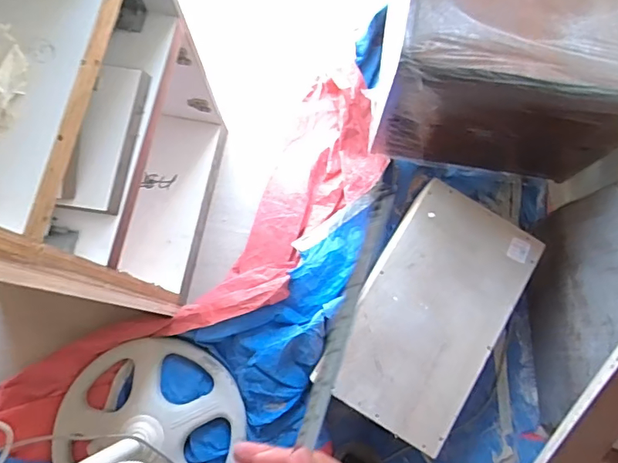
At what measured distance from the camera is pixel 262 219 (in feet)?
4.05

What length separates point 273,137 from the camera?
4.250 feet

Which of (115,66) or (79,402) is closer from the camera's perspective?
(115,66)

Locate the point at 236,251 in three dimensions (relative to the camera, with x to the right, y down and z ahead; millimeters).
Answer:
(-181, 51, 1247)

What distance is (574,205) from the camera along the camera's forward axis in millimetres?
992

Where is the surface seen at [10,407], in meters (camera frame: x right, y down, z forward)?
(-0.661, 0.389, 1.118)

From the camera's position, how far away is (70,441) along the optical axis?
1089 millimetres

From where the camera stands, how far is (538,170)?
1.16m

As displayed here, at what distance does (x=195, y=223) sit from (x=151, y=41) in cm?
46.4

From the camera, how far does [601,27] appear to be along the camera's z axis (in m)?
0.79

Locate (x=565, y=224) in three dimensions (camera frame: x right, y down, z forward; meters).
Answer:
(0.537, -0.015, 1.015)

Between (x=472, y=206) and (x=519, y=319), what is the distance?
1.076 feet

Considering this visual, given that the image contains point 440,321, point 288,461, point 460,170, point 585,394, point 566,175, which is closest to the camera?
point 288,461

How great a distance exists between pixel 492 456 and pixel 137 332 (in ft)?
2.75

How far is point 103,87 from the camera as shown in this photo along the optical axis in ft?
2.47

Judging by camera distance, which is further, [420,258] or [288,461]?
[420,258]

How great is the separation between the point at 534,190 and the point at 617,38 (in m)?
0.48

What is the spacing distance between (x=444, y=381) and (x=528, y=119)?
57.8cm

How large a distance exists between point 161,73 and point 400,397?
0.72 meters

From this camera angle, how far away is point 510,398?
113.5 centimetres

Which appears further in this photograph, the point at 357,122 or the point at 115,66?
the point at 357,122

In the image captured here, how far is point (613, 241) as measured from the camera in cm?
86.4

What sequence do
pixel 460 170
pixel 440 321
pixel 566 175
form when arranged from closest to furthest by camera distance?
pixel 440 321, pixel 566 175, pixel 460 170
